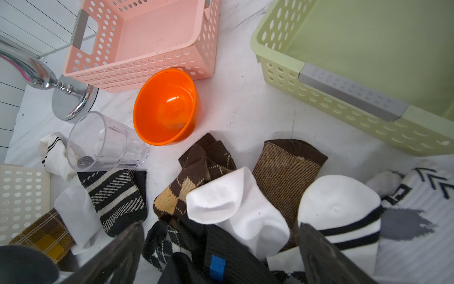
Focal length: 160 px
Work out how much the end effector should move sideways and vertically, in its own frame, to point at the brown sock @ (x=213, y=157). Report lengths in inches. Aligning the claw with the brown sock @ (x=213, y=157) in the gripper frame takes 0.5 inches to the left and 1.3 inches down.
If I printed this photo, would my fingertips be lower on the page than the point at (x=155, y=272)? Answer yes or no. No.
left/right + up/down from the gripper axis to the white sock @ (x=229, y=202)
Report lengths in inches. In the tool frame, pointing the fingers straight at the white sock @ (x=229, y=202) calls for a shift of 0.3 inches to the right and 1.9 inches down.
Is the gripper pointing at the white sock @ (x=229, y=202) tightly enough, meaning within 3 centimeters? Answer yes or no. No
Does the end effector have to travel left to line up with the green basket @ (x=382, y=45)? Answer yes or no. No
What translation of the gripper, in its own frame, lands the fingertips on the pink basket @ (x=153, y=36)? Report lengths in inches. It's 6.0 inches to the left, 5.0 inches up and 13.9 inches forward in the gripper's frame.
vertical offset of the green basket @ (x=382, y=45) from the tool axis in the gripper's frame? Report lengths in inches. The gripper should go 3.9 inches up.
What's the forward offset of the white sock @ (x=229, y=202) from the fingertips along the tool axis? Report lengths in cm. Roughly 6.8 centimeters.
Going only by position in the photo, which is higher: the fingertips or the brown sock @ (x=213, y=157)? The brown sock @ (x=213, y=157) is higher in the photo.
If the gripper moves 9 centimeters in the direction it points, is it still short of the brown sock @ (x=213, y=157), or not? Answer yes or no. Yes
